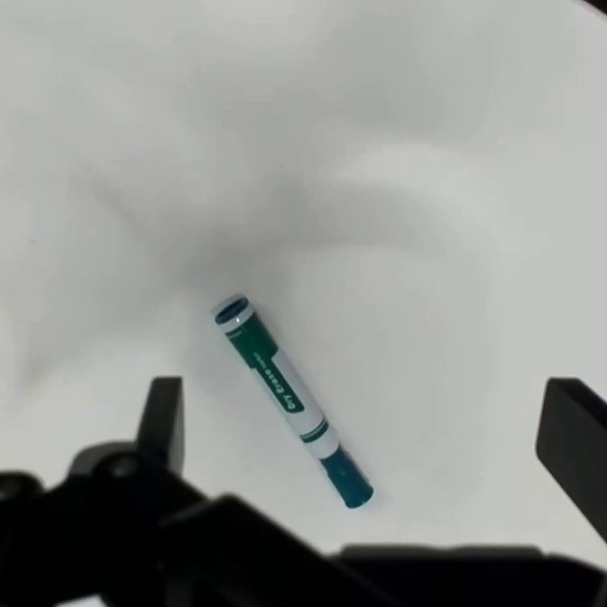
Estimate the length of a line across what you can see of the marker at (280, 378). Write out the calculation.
Physical size ≈ 14.4 cm
Edges: (225, 301), (367, 501)
Size in pixels = √((367 − 225)² + (501 − 301)²) = 245 px
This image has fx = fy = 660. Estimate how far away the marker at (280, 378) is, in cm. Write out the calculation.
Depth = focal length × physical size ÷ size in pixels = 660 × 14.4 ÷ 245 = 38.8 cm
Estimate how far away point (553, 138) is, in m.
0.312
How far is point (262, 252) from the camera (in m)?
0.341
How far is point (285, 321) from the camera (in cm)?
35.3
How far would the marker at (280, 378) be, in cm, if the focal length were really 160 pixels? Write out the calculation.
Depth = focal length × physical size ÷ size in pixels = 160 × 14.4 ÷ 245 = 9.4 cm
